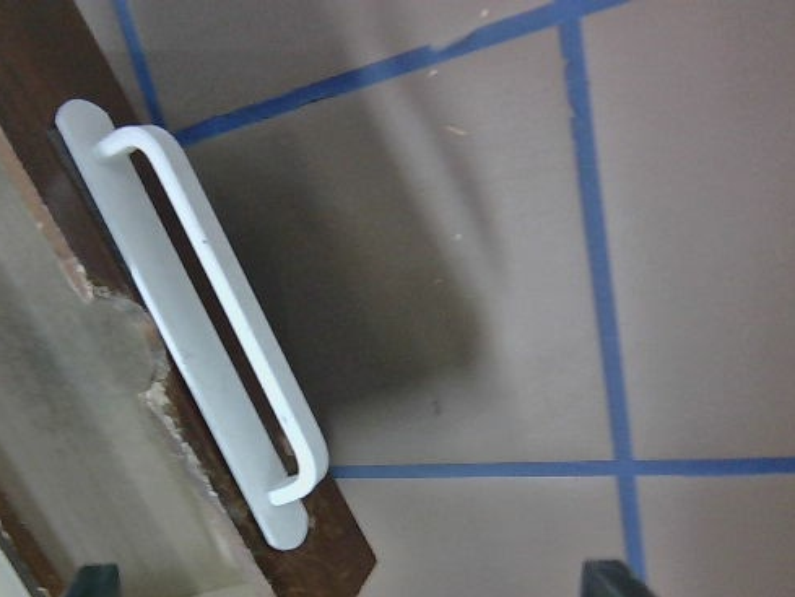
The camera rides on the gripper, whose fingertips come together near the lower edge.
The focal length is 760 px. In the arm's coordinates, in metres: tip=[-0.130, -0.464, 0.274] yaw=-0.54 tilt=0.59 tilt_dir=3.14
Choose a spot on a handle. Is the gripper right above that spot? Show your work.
Handle: pixel (148, 139)
Where the gripper would land: (608, 230)
Offset right in the picture: about -0.150 m
Offset up in the picture: about 0.057 m
Picture right, in the arm's axes = (cos(yaw), sin(yaw)) = (cos(-0.54), sin(-0.54)) = (0.858, -0.514)
Picture up, in the arm's axes = (-sin(yaw), cos(yaw)) = (0.514, 0.858)
Move = offset right * picture right + offset up * picture up = -0.150 * (0.858, -0.514) + 0.057 * (0.514, 0.858) = (-0.099, 0.126) m
New position = tip + move = (-0.130, -0.464) + (-0.099, 0.126) = (-0.229, -0.338) m
Distance to move = sqrt((-0.099)^2 + 0.126^2) = 0.160 m
Lined up (within 0.02 m)? 0.160 >= 0.02, so no
